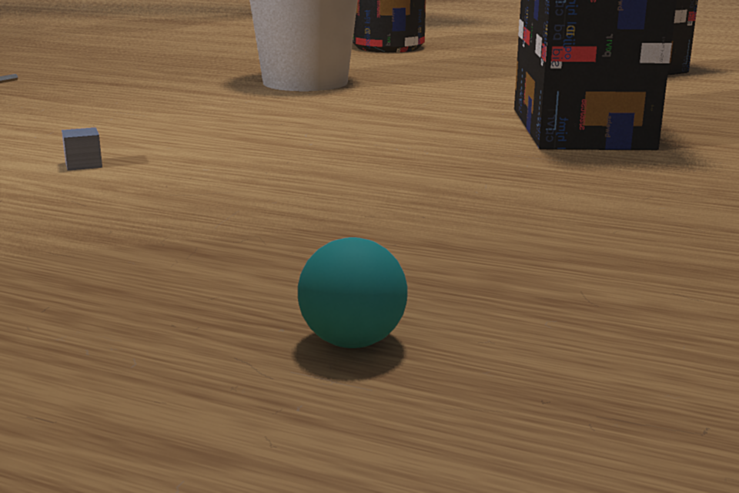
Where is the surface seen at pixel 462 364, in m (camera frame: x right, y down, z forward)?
(0.027, 0.034, 0.265)

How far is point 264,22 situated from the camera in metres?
0.62

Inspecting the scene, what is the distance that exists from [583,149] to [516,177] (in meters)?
0.07

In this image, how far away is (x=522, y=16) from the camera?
1.805 feet

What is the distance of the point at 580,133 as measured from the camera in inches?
19.18

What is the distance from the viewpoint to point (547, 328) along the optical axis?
28.7 centimetres

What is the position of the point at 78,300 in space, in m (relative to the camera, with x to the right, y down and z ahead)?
(-0.097, 0.018, 0.305)

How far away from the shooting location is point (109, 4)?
3.730 ft

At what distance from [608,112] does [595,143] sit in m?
0.02

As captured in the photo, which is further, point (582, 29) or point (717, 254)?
point (582, 29)

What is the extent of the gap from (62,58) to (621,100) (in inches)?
18.86

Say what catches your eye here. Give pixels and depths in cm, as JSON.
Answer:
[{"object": "ball", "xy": [352, 292], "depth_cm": 25.6}]

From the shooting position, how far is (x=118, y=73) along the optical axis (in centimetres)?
69.5

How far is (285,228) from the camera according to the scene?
0.37 metres

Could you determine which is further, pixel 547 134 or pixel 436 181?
pixel 547 134

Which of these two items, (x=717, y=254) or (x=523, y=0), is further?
(x=523, y=0)

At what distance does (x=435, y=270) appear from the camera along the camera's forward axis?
331mm

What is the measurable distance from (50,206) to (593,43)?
27.7 centimetres
